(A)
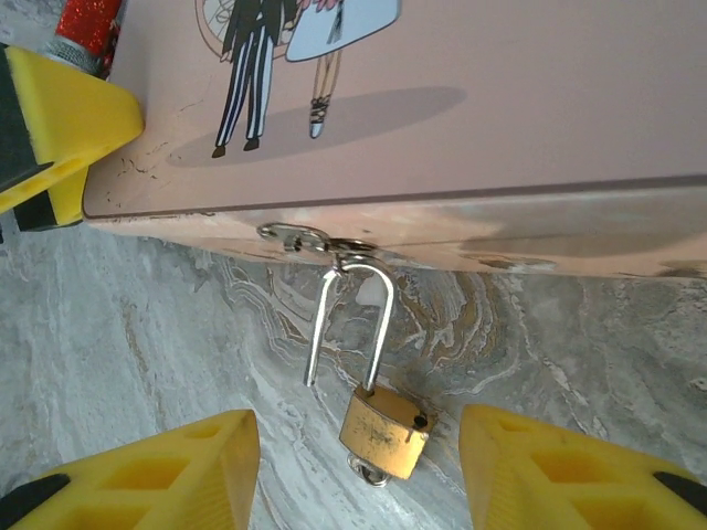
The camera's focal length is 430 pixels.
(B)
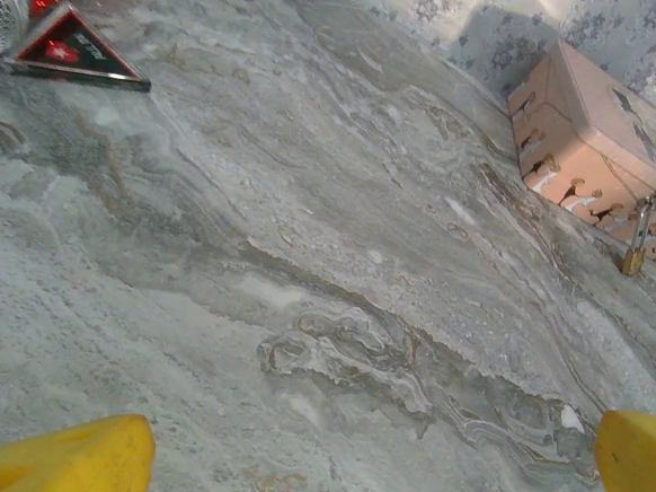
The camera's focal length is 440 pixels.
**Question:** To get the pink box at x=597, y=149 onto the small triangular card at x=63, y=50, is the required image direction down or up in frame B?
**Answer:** up

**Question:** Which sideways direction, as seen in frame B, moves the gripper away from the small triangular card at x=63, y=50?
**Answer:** right

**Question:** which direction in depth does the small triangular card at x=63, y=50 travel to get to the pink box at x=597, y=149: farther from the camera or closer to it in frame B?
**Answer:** farther

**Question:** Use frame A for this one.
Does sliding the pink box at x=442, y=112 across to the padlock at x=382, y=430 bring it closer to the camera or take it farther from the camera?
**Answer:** farther

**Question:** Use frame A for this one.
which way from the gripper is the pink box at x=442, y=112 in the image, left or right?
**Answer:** right

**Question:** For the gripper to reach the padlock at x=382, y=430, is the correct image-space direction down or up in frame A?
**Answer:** down

